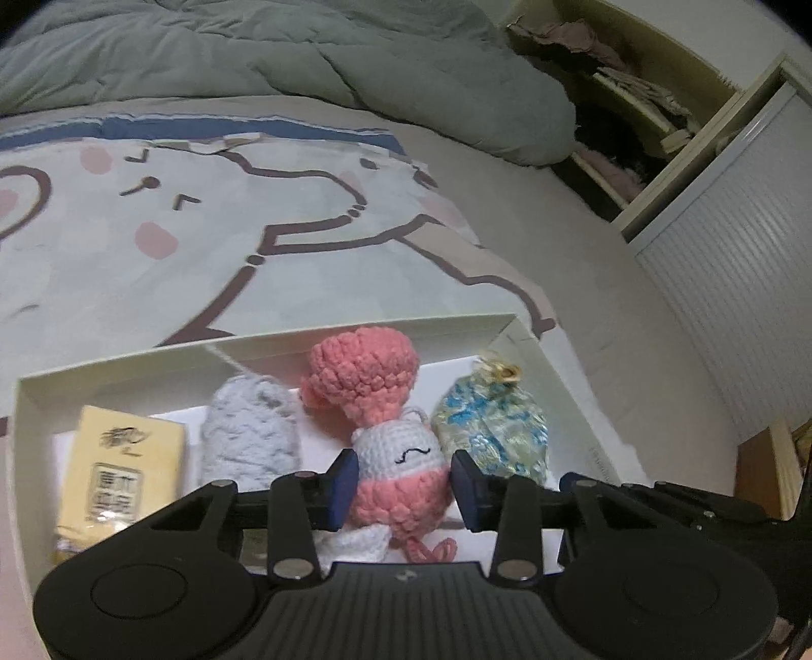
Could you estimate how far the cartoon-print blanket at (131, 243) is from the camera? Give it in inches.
Approx. 8 in.
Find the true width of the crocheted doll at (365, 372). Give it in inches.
Approx. 2 in.
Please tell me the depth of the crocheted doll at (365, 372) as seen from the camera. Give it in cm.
Approx. 17 cm.
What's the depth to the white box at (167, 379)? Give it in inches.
Approx. 6 in.
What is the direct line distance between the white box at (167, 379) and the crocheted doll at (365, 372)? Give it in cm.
Approx. 9 cm.
